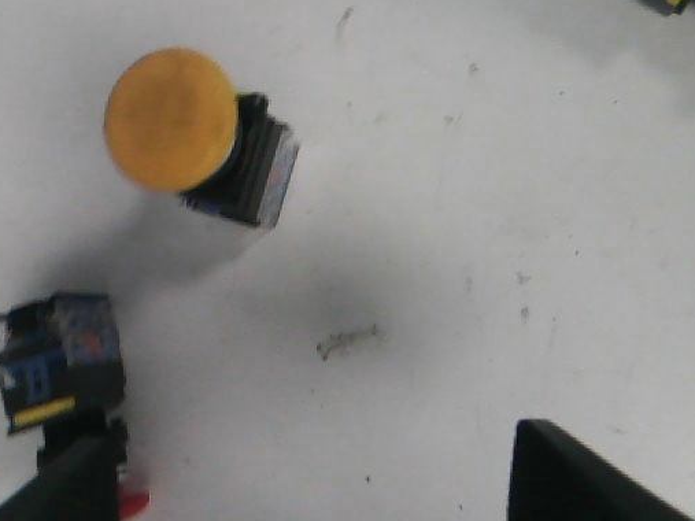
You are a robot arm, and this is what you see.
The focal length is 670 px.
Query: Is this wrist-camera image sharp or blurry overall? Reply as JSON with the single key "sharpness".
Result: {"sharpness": "blurry"}
Query: Determine the distance from the point at (174, 340) to the point at pixel (133, 505). No need to be exact.
Result: 59mm.
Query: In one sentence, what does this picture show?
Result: It shows a worn, whitish surface with an orange-topped black object and another dark, blocky object on the left, and dark shapes at the bottom edge that look like gripper fingers.
Query: Could you estimate how far the point at pixel (133, 505) is from the camera? No need to be exact.
Result: 240mm.
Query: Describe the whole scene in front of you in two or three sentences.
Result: I'm looking at a pale, scuffed surface with small dark marks scattered over it. At the upper left is a dark, blocky object with a round orange top, and at the lower left is another dark object with a yellow stripe and a bit of red near it. Dark, blurry shapes that are probably my gripper's fingers show at the bottom edge.
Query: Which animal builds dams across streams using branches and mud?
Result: Beavers build dams out of branches and mud.
Query: What depth would a depth sensor at the camera report for the point at (174, 340)? No need to be exact.
Result: 252mm.
